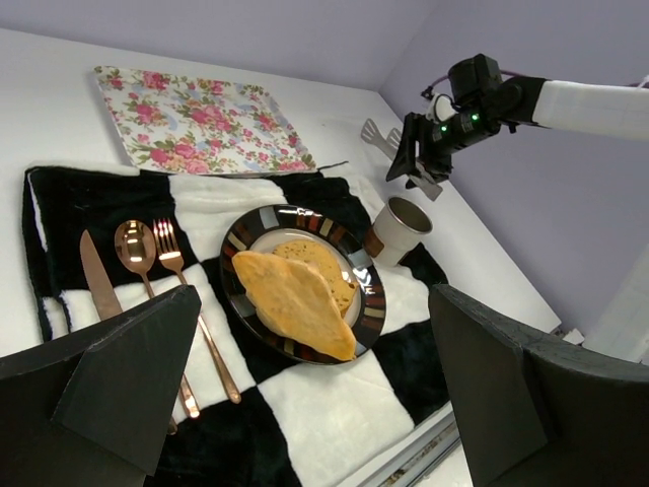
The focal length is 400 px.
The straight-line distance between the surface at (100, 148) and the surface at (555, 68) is 792 mm.
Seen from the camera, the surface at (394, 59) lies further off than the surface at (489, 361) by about 885 mm.
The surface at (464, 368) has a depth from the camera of 110 mm.
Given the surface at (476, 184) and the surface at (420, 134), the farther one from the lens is the surface at (476, 184).
